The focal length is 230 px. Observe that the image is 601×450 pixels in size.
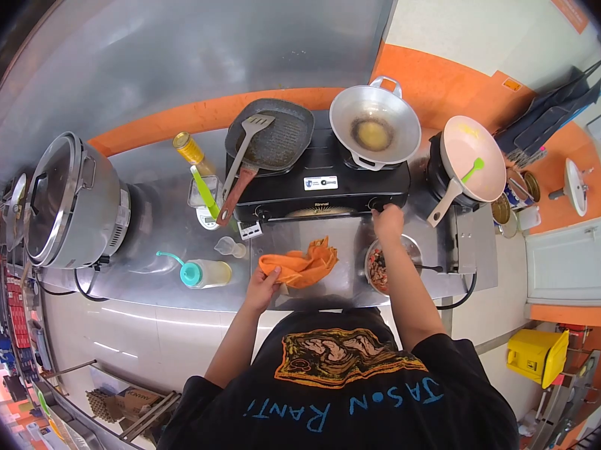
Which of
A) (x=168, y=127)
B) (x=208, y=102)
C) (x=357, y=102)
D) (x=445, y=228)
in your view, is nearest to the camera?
(x=357, y=102)

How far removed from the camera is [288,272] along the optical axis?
1.936ft

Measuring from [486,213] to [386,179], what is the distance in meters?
0.462

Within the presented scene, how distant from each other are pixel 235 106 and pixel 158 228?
0.633 m

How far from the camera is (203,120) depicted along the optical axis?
974mm

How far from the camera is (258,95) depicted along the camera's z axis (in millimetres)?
862

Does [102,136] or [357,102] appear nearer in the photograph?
[357,102]

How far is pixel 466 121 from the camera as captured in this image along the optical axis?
0.628 metres

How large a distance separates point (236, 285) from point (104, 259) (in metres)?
0.597

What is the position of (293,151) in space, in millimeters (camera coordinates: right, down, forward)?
(-21, -214, 658)

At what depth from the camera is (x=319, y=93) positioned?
0.855m

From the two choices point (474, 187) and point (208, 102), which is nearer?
point (474, 187)

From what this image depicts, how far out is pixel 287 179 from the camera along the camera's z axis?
2.322 ft

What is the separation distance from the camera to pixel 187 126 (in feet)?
3.238

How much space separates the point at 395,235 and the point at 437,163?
356 millimetres

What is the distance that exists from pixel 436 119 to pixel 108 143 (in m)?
1.760

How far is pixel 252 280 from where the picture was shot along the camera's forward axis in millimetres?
579

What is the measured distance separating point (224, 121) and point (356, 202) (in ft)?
2.474

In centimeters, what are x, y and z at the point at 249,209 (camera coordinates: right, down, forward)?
(-16.6, -5.0, 74.2)

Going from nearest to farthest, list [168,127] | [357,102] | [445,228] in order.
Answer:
[357,102], [445,228], [168,127]

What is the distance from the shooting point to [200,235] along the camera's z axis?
0.802 meters

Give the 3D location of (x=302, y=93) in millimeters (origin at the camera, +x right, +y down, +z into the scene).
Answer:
(6, -547, 851)
